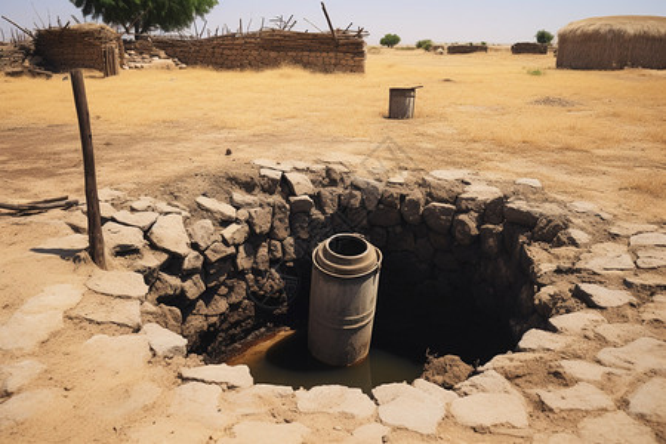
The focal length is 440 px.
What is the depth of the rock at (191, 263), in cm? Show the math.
Endpoints: (192, 250), (192, 272)
Physical size ≈ 21.4 cm
Size in pixels = 272 − 250 = 22 px
Distance from the camera = focal length × physical size ÷ size in pixels = 440 × 21.4 ÷ 22 = 428.0 cm
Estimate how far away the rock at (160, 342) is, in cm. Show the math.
Endpoints: (138, 332), (186, 354)
Physical size ≈ 34.4 cm
Size in pixels = √((186 − 138)² + (354 − 332)²) = 53 px
Distance from the camera = focal length × physical size ÷ size in pixels = 440 × 34.4 ÷ 53 = 285.6 cm
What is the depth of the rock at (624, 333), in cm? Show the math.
Endpoints: (594, 334), (649, 334)
Physical size ≈ 36.5 cm
Size in pixels = 649 − 594 = 55 px
Distance from the camera = focal length × physical size ÷ size in pixels = 440 × 36.5 ÷ 55 = 292.0 cm
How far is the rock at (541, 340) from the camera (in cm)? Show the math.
Endpoints: (519, 340), (571, 340)
Physical size ≈ 34.9 cm
Size in pixels = 571 − 519 = 52 px
Distance from the camera = focal length × physical size ÷ size in pixels = 440 × 34.9 ÷ 52 = 295.3 cm
